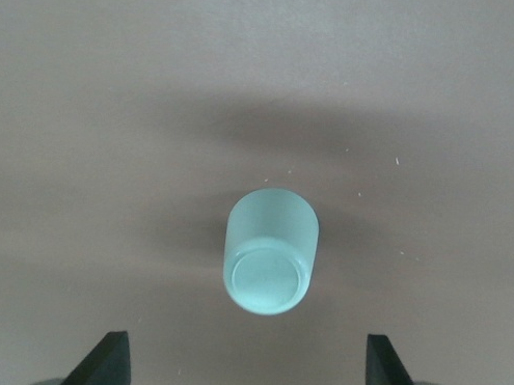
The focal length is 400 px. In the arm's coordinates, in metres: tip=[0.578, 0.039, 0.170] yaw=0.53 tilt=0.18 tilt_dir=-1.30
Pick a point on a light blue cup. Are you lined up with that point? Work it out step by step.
Light blue cup: at (272, 222)
Spot straight below the gripper: (266, 250)
Error right in the image ≈ 0.002 m
Error up in the image ≈ 0.009 m
Image right, in the arm's axes = (cos(yaw), sin(yaw)) = (cos(0.53), sin(0.53)) = (0.863, 0.506)
Image up, in the arm's axes = (-sin(yaw), cos(yaw)) = (-0.506, 0.863)
Move = error right * image right + error up * image up = 0.002 * (0.863, 0.506) + 0.009 * (-0.506, 0.863) = (-0.003, 0.009) m
Target = tip + move = (0.578, 0.039) + (-0.003, 0.009) = (0.575, 0.048) m
Distance to move = sqrt((-0.003)^2 + 0.009^2) = 0.009 m
Lined up (within 0.02 m)? 0.009 < 0.02, so yes
